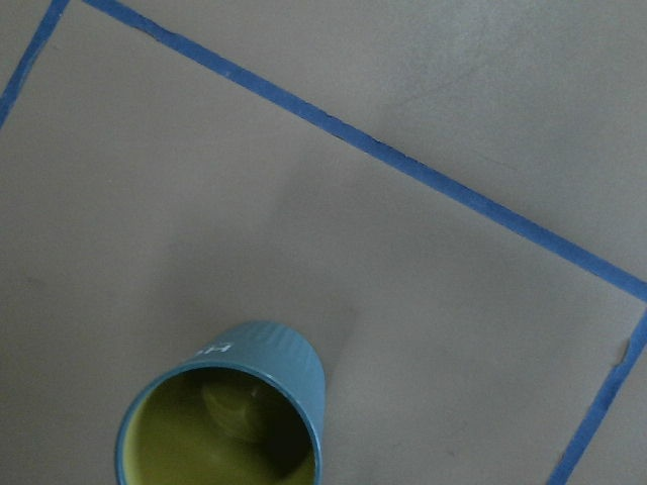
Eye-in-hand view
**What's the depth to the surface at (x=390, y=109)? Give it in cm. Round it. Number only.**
28

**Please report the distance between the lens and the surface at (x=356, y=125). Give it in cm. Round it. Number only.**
28

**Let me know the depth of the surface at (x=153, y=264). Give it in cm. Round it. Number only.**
28

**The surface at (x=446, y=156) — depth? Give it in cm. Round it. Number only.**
28

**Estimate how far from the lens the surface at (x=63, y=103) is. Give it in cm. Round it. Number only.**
28

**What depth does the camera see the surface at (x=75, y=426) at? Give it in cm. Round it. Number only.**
29

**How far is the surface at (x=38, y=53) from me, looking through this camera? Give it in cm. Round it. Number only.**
28

